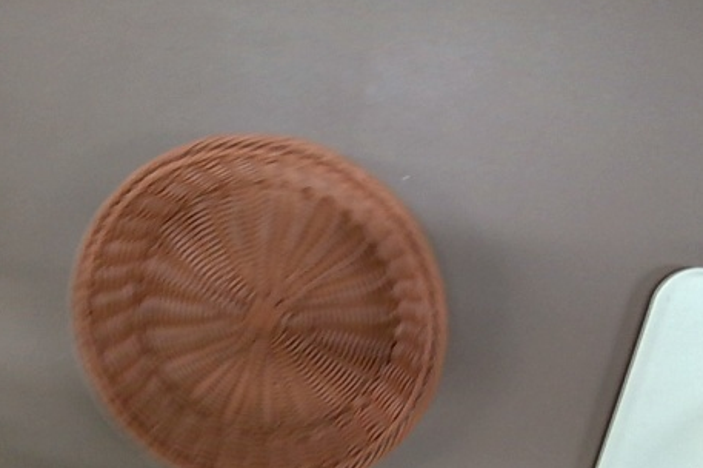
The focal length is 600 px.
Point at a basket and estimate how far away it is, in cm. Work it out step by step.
Location: (259, 304)
Endpoints: (73, 314), (445, 314)
Size in the image = 445 - 73 = 372 px
Real size ≈ 29.2 cm
Depth = focal length · real size / size in the image = 600 · 29.2 / 372 = 47.1 cm
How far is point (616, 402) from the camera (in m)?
0.532
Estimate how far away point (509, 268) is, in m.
0.503
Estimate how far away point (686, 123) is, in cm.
46.7
